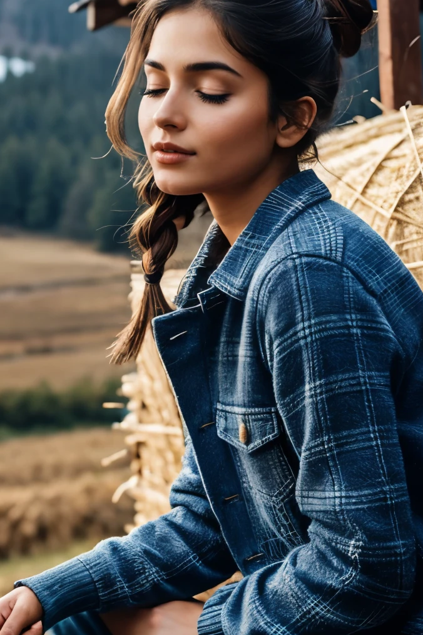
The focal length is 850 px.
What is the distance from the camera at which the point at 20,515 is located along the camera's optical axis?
8.77m

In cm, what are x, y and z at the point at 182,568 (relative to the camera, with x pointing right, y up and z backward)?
(-4, -38, -131)

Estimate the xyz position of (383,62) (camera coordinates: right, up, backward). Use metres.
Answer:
(0.65, 0.96, -3.16)

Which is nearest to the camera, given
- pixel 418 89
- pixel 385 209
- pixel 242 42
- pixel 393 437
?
pixel 393 437

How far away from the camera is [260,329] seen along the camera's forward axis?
1.07m

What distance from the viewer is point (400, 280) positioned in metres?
1.09

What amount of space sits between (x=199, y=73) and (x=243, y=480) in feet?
1.84

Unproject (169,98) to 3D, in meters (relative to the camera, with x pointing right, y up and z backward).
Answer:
(-0.06, 0.30, -1.16)

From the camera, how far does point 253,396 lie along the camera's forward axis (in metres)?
1.10

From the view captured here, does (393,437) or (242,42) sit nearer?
(393,437)

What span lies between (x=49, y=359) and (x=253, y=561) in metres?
10.0

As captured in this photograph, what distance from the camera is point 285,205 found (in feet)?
3.77

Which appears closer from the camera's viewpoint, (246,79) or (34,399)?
(246,79)

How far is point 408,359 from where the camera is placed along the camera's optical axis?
1.06 metres

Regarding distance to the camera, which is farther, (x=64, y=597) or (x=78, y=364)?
(x=78, y=364)

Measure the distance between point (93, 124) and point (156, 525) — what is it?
9907mm

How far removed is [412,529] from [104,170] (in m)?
9.94

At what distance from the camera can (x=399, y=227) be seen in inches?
78.9

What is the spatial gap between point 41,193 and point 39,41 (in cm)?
208

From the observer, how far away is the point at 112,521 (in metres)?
9.32

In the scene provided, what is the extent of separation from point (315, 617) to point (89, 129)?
406 inches

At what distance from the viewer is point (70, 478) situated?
9.92 m

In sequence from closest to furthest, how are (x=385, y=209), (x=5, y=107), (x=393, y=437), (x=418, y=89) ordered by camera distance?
(x=393, y=437), (x=385, y=209), (x=418, y=89), (x=5, y=107)
